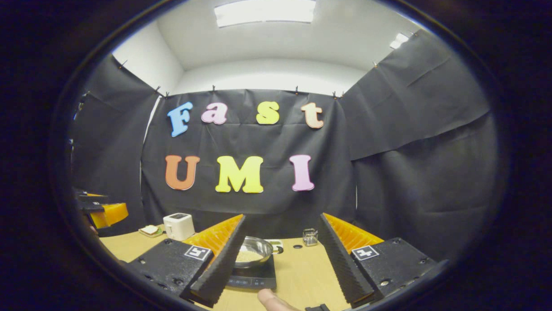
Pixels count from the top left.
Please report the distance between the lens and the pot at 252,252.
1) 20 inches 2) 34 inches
1
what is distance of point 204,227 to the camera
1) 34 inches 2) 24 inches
1
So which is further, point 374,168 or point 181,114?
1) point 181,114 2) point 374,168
1
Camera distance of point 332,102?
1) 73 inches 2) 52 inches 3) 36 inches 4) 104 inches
2
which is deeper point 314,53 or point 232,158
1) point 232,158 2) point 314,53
2
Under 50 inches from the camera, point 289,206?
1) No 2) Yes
2
